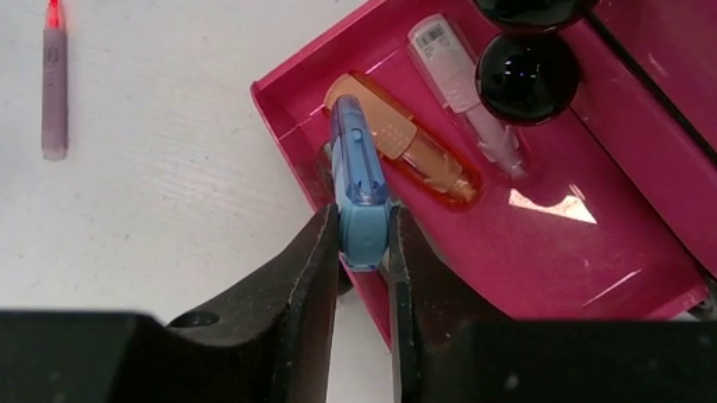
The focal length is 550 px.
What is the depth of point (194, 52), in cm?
30.7
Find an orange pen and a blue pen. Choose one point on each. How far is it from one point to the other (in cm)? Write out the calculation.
Orange pen: at (409, 154), depth ≈ 24.3 cm
Blue pen: at (359, 175), depth ≈ 14.9 cm
Gap in the image plane ≈ 1.9 cm
Depth gap = 24.3 - 14.9 = 9.4 cm
Straight-line distance = √(gap in the image plane² + depth gap²) = √(1.9² + 9.4²) = 9.6 cm
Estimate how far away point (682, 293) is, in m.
0.185
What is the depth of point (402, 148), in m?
0.243
